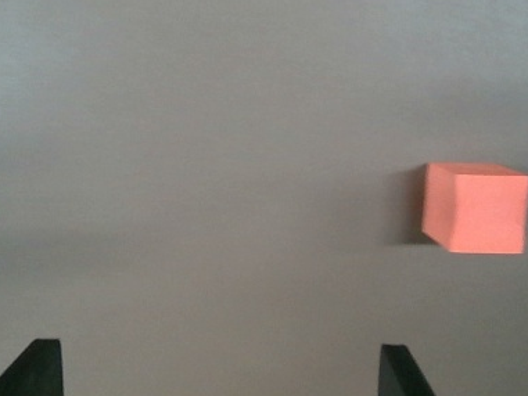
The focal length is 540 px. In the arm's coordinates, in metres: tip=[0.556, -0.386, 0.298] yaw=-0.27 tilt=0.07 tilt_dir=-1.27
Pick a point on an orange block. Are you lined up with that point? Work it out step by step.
Orange block: at (477, 200)
Going straight down, the gripper lands at: (230, 193)
Offset right in the image: about 0.187 m
Offset up in the image: about 0.000 m
Image right, in the arm's axes = (cos(yaw), sin(yaw)) = (cos(-0.27), sin(-0.27)) = (0.964, -0.267)
Image up, in the arm's axes = (-sin(yaw), cos(yaw)) = (0.267, 0.964)
Move = offset right * image right + offset up * image up = 0.187 * (0.964, -0.267) + 0.000 * (0.267, 0.964) = (0.180, -0.050) m
Goal = tip + move = (0.556, -0.386) + (0.180, -0.050) = (0.736, -0.436) m
Length of the move = sqrt(0.180^2 + (-0.050)^2) = 0.187 m
Lined up (within 0.02 m)? 0.187 >= 0.02, so no
